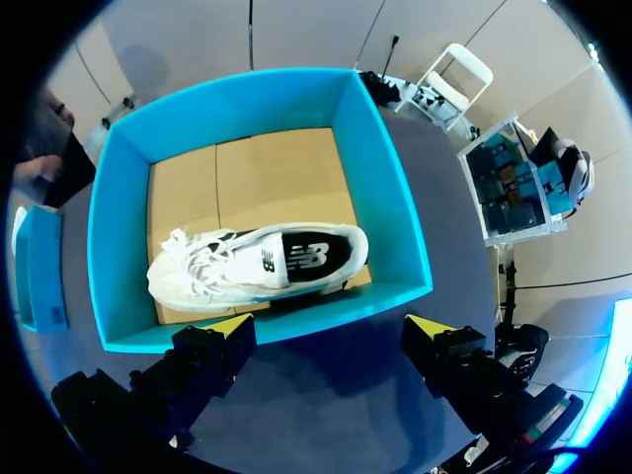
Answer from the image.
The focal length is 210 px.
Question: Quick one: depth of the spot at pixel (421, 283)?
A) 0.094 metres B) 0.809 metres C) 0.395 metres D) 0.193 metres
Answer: D) 0.193 metres

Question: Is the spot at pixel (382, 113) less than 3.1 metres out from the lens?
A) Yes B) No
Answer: A) Yes

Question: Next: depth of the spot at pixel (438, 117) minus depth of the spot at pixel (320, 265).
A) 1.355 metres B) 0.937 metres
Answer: A) 1.355 metres

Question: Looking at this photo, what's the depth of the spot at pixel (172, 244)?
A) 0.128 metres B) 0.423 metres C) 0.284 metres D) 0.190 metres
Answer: D) 0.190 metres

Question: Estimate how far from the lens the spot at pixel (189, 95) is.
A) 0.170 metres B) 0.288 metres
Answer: A) 0.170 metres

